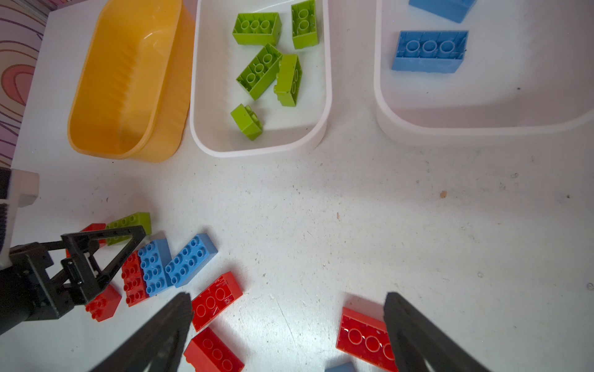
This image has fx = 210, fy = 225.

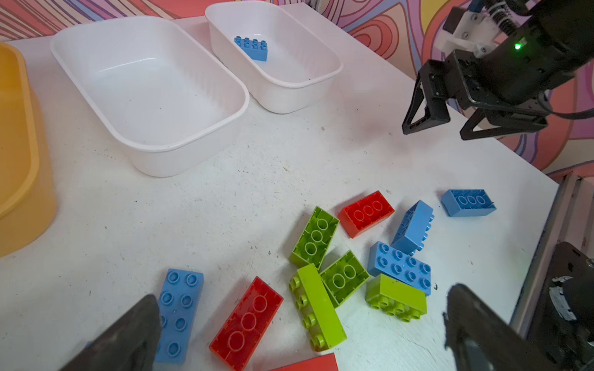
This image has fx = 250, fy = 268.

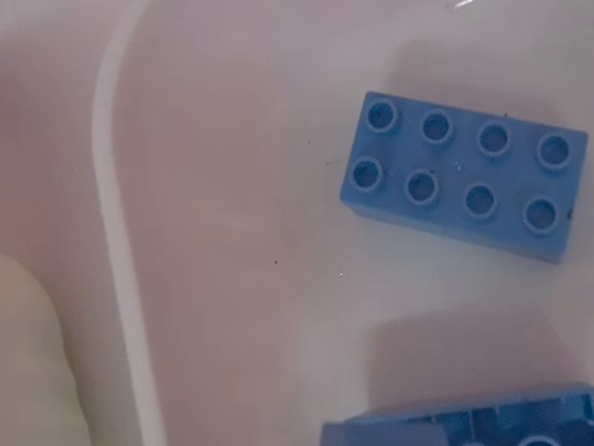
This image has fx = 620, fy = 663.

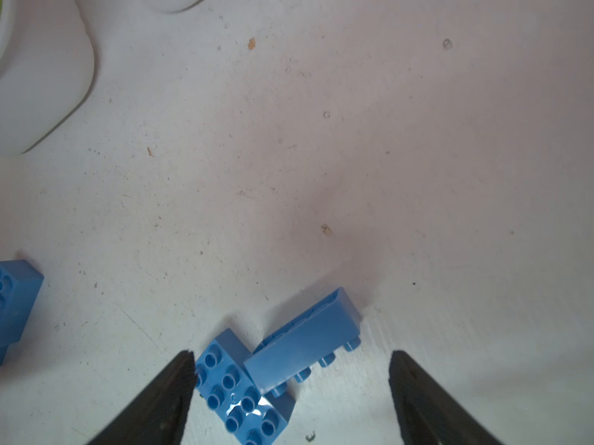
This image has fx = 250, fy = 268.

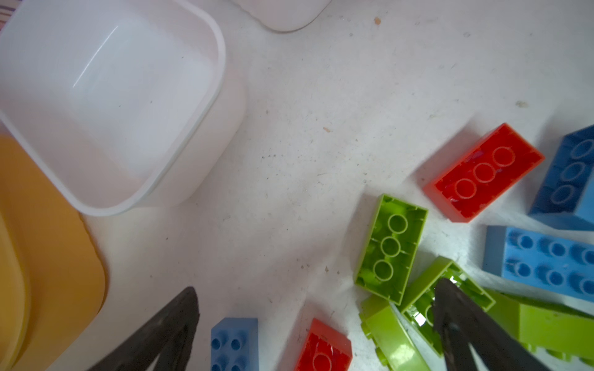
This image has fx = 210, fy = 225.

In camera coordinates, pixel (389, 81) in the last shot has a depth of 186 millimetres.
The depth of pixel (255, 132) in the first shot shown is 274 millimetres.
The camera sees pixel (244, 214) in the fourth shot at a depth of 174 millimetres.
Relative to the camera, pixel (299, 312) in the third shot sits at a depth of 191 millimetres.
